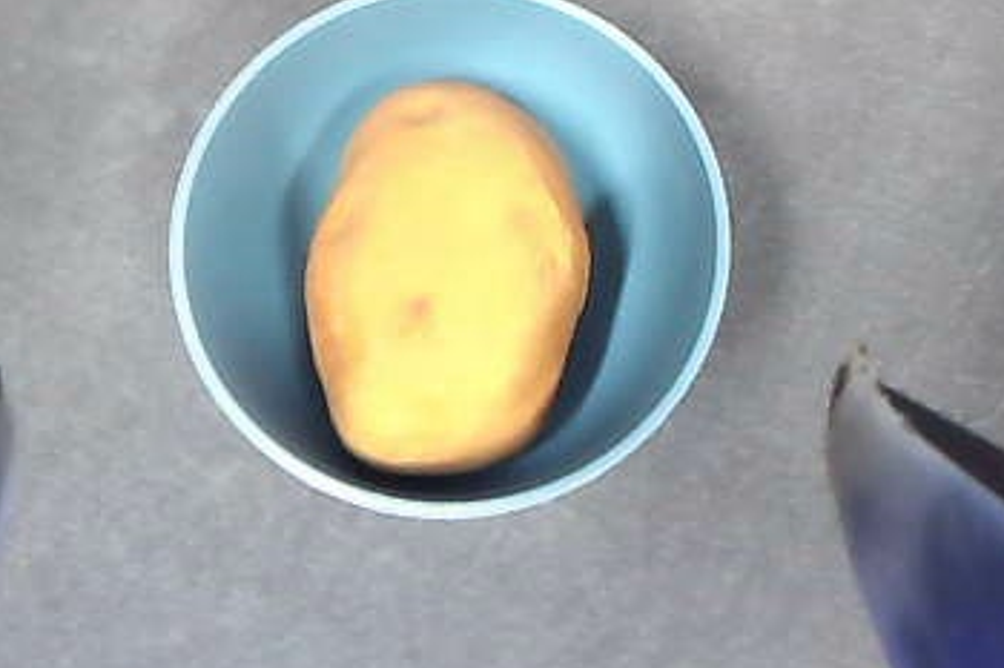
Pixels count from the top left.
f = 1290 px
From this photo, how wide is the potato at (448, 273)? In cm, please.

6.1 cm

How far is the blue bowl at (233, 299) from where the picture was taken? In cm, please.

29.5 cm

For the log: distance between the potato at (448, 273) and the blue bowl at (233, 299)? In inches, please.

2.1 in

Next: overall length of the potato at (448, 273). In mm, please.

88 mm

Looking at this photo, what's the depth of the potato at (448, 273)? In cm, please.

27.3 cm

